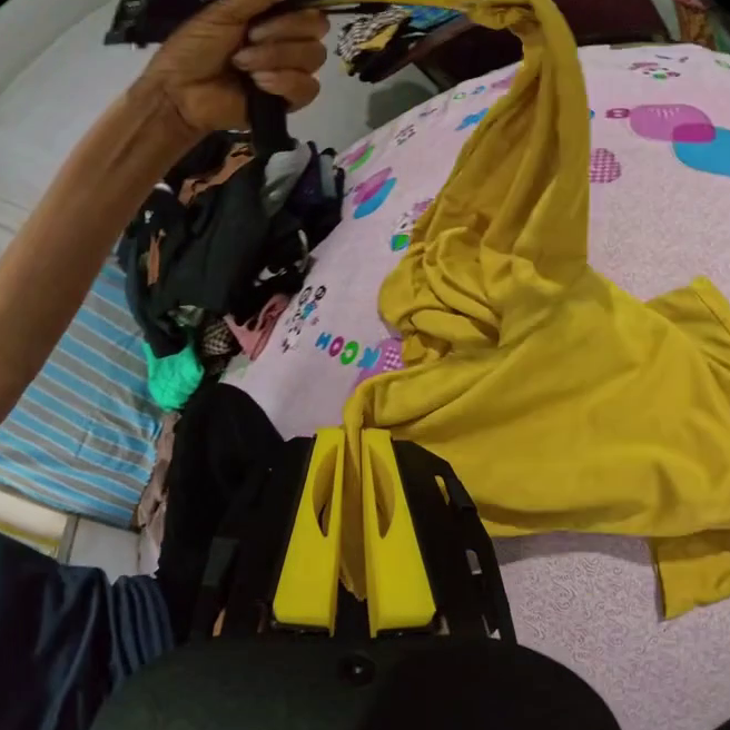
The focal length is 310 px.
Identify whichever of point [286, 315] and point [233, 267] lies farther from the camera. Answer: point [286, 315]
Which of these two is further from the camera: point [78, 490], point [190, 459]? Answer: point [78, 490]
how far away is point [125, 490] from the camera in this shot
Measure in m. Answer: 1.293
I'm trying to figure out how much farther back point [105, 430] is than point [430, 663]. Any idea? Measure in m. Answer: 1.137
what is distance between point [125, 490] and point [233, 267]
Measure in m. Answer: 1.441
